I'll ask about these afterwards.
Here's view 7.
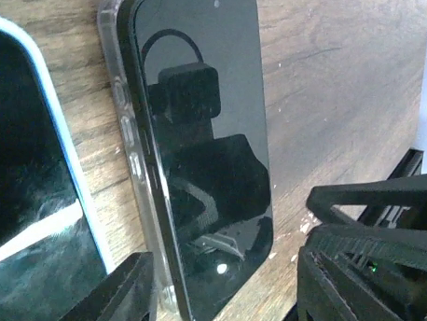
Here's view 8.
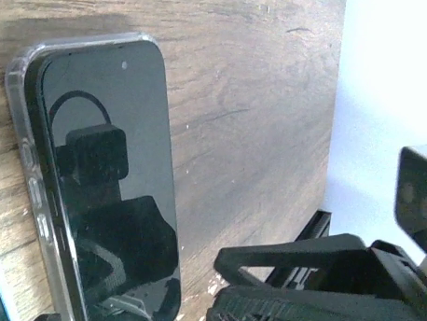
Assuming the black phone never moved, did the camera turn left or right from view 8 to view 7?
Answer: left
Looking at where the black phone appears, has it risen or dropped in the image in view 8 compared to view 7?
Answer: dropped
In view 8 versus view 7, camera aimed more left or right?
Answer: right
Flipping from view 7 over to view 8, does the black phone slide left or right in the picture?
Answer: left
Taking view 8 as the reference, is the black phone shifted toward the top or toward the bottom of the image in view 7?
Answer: toward the top
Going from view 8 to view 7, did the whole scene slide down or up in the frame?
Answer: up
